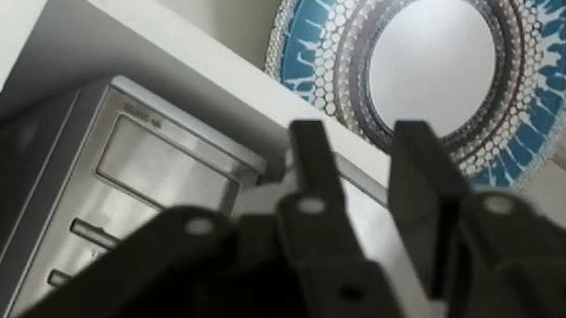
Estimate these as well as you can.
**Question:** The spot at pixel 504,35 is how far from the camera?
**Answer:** Around 91.7 centimeters

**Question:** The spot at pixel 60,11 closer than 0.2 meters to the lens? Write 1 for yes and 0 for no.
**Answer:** 0

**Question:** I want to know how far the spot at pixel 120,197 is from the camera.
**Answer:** Around 32.0 centimeters

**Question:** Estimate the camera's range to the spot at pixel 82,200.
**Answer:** Around 31.3 centimeters

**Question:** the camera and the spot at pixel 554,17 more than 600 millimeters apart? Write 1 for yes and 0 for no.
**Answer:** 1

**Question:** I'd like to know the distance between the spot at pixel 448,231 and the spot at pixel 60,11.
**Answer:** Around 23.3 centimeters

